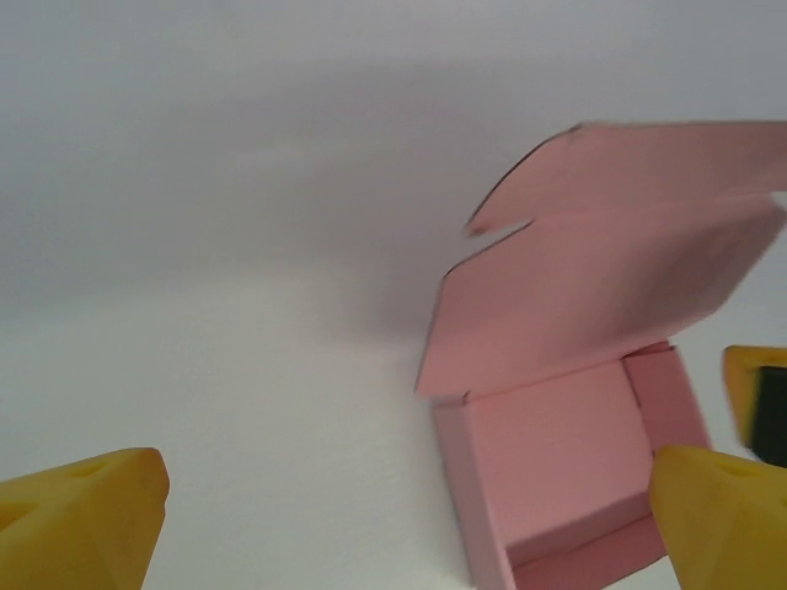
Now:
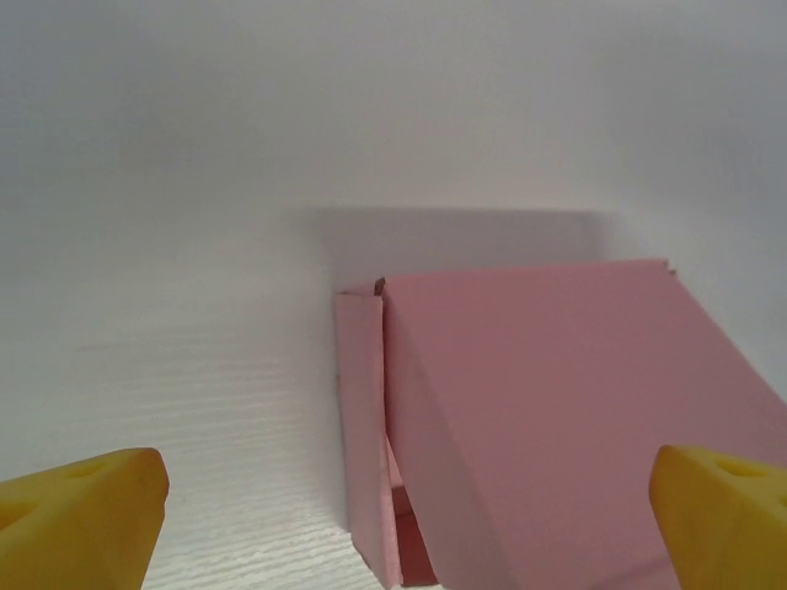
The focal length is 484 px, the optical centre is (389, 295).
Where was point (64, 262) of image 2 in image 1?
[236, 444]
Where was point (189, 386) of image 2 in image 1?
[329, 509]
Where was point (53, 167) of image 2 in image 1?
[218, 385]
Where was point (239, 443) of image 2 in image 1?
[370, 542]
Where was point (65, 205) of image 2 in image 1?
[230, 407]
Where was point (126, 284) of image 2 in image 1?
[275, 449]
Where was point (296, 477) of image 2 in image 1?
[416, 559]
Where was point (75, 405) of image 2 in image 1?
[261, 540]
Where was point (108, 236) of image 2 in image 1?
[258, 420]
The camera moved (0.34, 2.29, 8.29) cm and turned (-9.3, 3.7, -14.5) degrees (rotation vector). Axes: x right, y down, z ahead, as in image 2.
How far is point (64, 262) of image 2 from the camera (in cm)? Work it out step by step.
Same point in image 1: (236, 444)
Lens distortion: small
Corrected for the turn = (236, 444) rotated by (9.3, -3.7, 14.5) degrees = (183, 319)
Parallax in x = 183 - 64 = 119 px
Pixels from centre = 183 - 389 = -206 px
Depth = (focal length * move right - pixels from centre * move ahead) / parallax = (484 * 0.34 - (-206) * 8.29) / 119 = (164.56 - (-1707.74)) / 119 = 1872.3 / 119 = 15.7 cm
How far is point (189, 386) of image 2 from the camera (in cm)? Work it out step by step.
Same point in image 1: (329, 509)
Lens distortion: small
Corrected for the turn = (329, 509) rotated by (9.3, -3.7, 14.5) degrees = (261, 399)
Parallax in x = 261 - 189 = 72 px
Pixels from centre = 261 - 389 = -128 px
Depth = (focal length * move right - pixels from centre * move ahead) / parallax = (484 * 0.34 - (-128) * 8.29) / 72 = (164.56 - (-1061.12)) / 72 = 1225.68 / 72 = 17.0 cm
